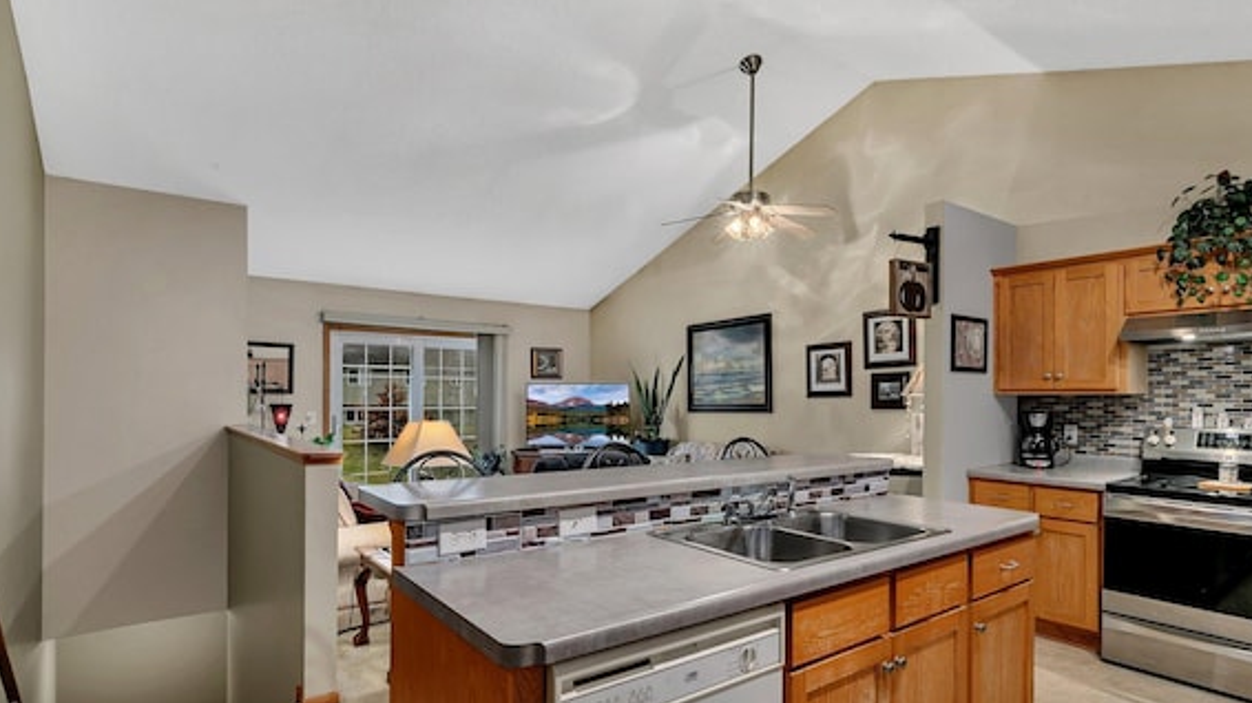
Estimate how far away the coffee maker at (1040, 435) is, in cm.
414.5
